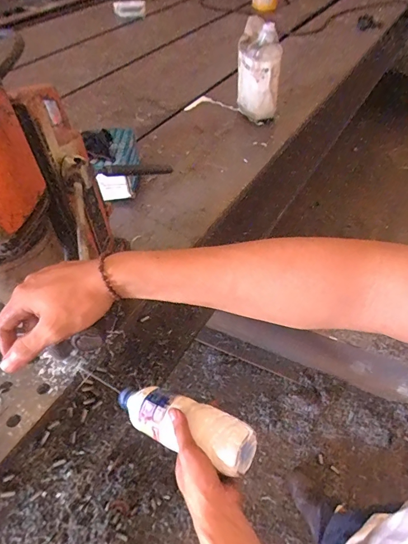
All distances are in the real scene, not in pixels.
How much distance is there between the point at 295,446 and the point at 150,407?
3.193 ft

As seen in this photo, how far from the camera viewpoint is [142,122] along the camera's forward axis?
140.2 centimetres

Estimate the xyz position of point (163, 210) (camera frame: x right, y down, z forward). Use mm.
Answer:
(-112, -172, 1030)

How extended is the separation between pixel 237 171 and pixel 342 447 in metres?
1.007

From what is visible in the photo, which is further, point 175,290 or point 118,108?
point 118,108

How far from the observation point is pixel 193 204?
3.402 feet

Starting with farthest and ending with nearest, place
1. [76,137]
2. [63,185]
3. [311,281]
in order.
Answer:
[76,137] → [63,185] → [311,281]

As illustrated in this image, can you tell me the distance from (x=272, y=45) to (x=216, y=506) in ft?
3.961

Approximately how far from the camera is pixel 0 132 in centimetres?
41.8

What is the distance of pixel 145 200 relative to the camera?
105.9cm

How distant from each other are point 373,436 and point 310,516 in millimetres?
365

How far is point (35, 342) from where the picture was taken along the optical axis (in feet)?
1.099

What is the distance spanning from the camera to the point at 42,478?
2.984 ft

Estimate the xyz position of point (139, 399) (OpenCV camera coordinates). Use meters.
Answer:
(-0.094, 0.185, 0.534)

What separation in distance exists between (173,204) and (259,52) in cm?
56.1

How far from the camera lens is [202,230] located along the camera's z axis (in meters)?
0.996

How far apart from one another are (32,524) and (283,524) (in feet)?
2.396

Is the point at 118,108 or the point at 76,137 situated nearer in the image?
the point at 76,137

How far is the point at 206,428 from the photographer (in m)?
0.471

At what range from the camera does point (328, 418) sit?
4.354 ft

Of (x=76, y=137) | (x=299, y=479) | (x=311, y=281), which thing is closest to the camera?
(x=311, y=281)

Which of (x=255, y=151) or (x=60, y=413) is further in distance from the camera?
(x=255, y=151)

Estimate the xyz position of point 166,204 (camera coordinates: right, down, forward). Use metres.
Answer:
(-0.106, -0.192, 1.044)
